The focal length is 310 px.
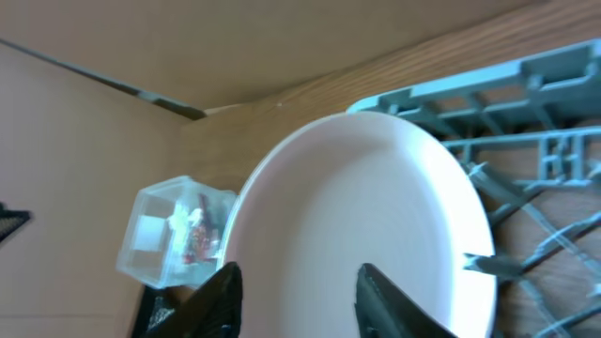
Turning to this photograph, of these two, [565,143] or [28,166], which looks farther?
[28,166]

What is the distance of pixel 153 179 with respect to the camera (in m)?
1.02

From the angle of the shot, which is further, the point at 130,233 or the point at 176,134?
the point at 176,134

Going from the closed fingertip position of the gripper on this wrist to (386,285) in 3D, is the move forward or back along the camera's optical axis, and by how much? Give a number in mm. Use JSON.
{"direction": "back", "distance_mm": 19}

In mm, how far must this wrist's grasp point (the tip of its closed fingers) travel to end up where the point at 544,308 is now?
208

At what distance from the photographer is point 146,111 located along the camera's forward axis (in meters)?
1.01

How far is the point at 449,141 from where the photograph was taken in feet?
0.88

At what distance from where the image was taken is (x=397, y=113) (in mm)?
244

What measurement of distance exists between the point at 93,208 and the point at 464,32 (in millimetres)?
1027

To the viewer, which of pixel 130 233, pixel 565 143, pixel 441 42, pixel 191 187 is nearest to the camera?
pixel 565 143

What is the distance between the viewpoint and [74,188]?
34.84 inches

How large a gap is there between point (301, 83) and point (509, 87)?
0.37 meters

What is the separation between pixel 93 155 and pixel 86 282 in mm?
382

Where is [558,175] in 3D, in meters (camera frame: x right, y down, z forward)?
(0.181, 0.005, 0.209)

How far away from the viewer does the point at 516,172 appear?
0.23 metres

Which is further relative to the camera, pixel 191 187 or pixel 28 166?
pixel 28 166

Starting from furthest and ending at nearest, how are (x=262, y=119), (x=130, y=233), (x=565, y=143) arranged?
(x=130, y=233), (x=262, y=119), (x=565, y=143)

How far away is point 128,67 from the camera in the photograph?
2.263 feet

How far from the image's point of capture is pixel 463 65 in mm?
305

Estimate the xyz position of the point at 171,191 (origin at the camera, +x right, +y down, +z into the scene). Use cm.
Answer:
(-27.3, 5.0, 65.6)

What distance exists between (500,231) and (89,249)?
3.458 ft

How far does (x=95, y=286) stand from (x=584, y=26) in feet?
3.88

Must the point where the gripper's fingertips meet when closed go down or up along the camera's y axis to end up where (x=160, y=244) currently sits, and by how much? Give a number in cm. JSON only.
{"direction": "down", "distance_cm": 15.7}

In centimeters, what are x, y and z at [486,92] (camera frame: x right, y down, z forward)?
(12.8, -5.1, 20.5)

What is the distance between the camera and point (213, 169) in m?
0.70

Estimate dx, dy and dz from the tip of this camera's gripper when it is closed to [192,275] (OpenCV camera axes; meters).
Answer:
(-0.190, 0.161, 0.456)

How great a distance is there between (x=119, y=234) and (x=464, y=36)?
103.9 cm
